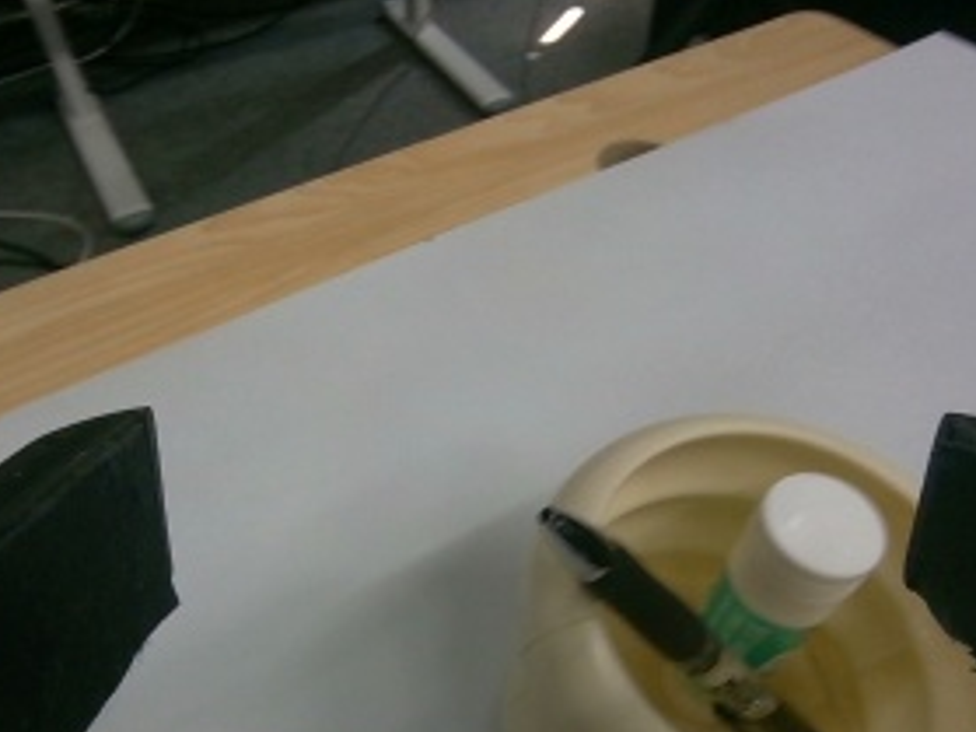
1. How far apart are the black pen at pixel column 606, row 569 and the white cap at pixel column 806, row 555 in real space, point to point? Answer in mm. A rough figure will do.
47 millimeters
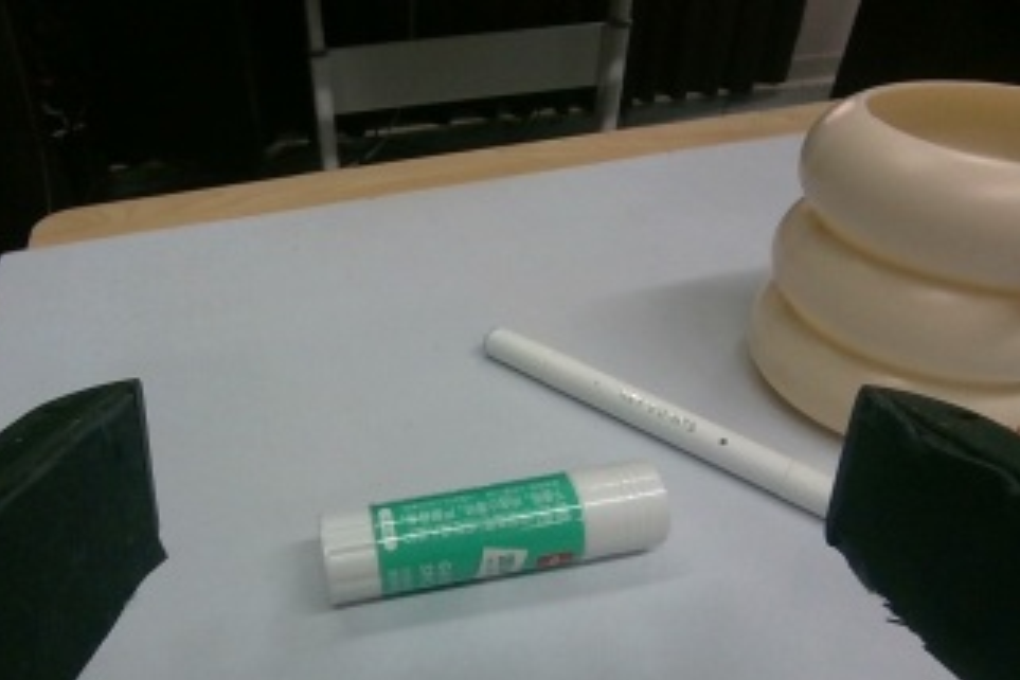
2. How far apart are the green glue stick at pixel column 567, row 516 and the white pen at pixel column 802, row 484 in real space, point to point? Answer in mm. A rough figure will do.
81 millimeters
